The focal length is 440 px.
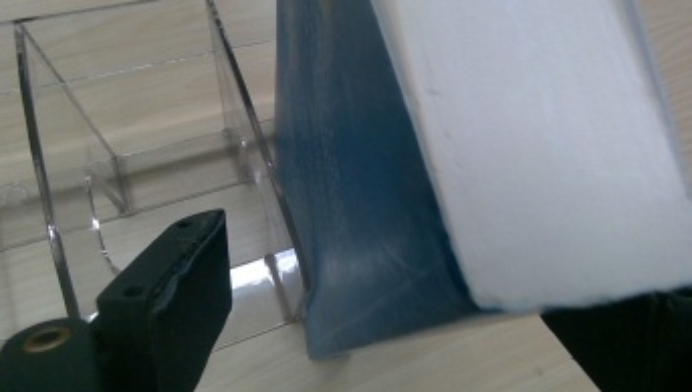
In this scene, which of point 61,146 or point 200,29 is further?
point 200,29

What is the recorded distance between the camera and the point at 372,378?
268 mm

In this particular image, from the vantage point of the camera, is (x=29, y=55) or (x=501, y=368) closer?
(x=29, y=55)

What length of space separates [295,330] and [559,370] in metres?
0.178

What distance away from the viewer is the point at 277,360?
0.862ft

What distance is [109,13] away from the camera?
0.190 m

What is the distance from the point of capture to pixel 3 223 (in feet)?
0.865

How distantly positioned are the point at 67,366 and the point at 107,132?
0.280 meters

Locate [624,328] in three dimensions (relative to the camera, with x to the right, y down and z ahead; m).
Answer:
(0.046, 0.022, 0.073)

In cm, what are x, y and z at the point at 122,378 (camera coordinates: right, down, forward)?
(-3.4, 2.8, 6.5)

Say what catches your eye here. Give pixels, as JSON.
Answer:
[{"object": "clear acrylic rack", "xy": [63, 168]}, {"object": "thick white page block", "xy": [539, 136]}, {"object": "blue cover", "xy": [356, 168]}]

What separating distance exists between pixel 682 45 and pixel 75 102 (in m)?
0.517

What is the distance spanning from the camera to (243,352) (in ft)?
0.858

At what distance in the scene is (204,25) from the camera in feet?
0.698

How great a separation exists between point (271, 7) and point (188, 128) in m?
0.127

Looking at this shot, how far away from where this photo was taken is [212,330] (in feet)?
0.282

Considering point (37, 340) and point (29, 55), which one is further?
point (29, 55)

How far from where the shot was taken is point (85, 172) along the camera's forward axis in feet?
0.674
